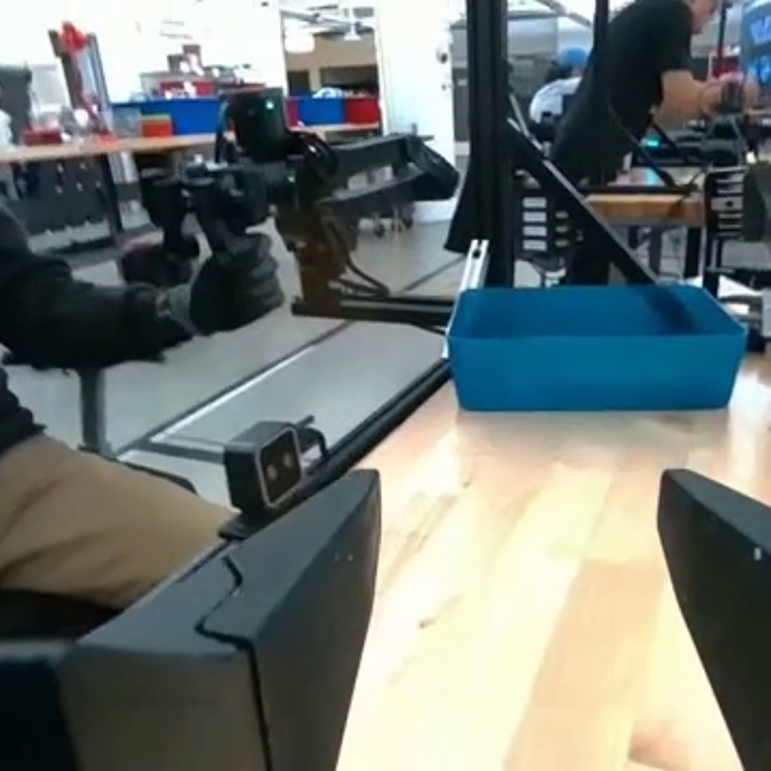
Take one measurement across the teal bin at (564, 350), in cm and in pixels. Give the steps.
Physical size: about 24.4 cm
Edge pixels: (448, 348), (744, 348)
Size in the image = 744 - 448 = 296 px
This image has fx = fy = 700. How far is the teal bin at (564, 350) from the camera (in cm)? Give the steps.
Distance from the camera = focal length * physical size / size in the image = 700 * 24.4 / 296 = 57.7 cm
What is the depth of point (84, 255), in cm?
388.1
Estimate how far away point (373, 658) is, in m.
0.338
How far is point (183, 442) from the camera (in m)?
2.520
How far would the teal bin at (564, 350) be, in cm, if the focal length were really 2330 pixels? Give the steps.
Distance from the camera = focal length * physical size / size in the image = 2330 * 24.4 / 296 = 192.1 cm
